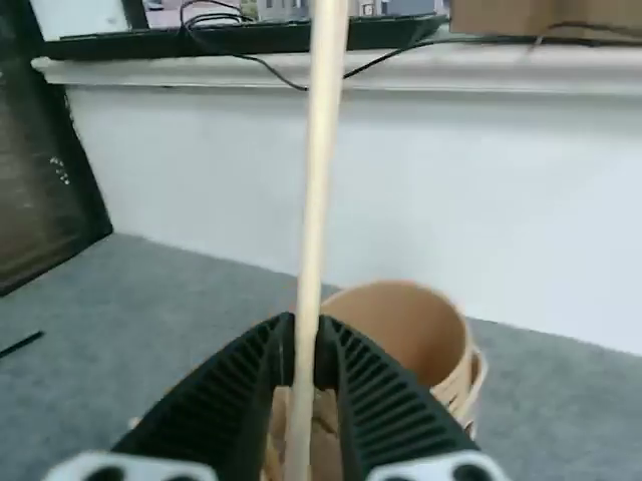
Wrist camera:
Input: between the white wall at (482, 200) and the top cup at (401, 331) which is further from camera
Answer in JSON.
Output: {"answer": "white wall"}
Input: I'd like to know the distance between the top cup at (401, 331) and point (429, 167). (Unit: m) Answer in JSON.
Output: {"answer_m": 0.220}
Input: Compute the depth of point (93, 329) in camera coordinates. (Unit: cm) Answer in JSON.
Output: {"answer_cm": 50.7}
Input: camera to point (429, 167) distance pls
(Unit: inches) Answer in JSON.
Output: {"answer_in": 16.1}
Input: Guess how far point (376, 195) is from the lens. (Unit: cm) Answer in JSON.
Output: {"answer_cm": 44.9}
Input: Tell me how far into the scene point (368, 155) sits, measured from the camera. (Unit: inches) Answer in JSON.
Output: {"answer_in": 17.0}
